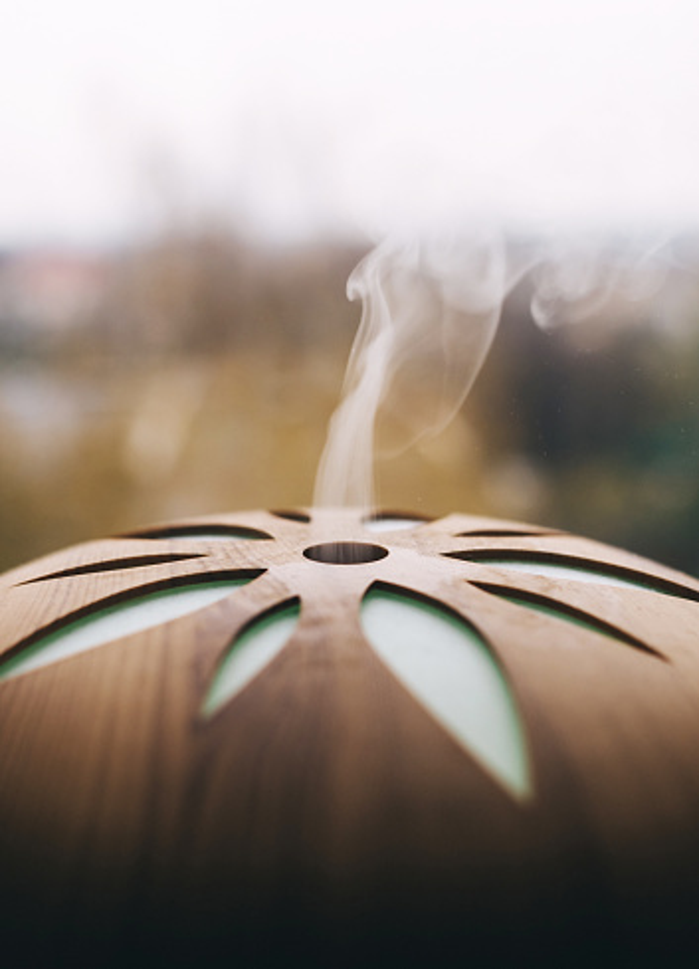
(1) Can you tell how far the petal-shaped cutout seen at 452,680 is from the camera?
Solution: It's about 9.8 cm away.
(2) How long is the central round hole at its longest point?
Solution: Estimated 1.6 cm.
